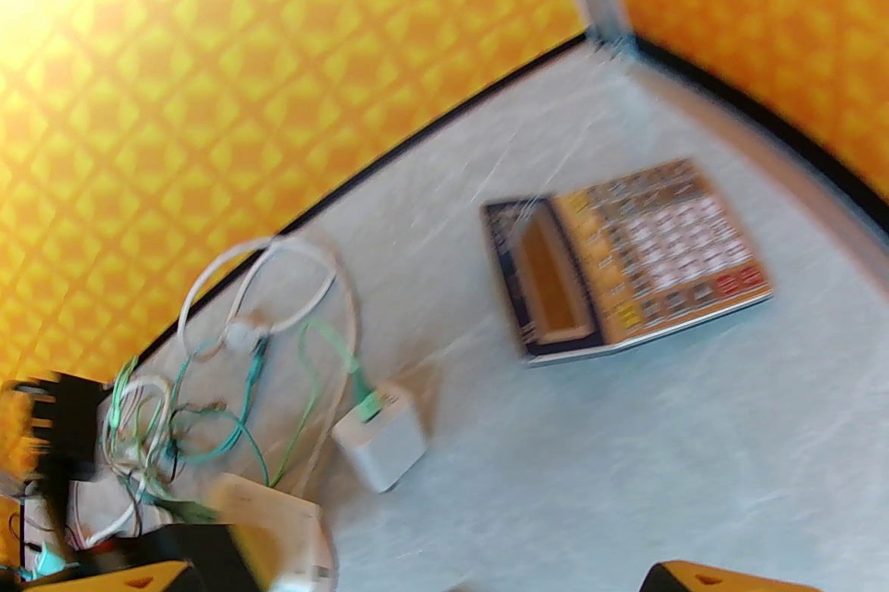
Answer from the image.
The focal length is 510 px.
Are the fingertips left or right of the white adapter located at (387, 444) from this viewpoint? Right.
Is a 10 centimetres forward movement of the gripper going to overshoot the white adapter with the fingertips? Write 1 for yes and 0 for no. 0
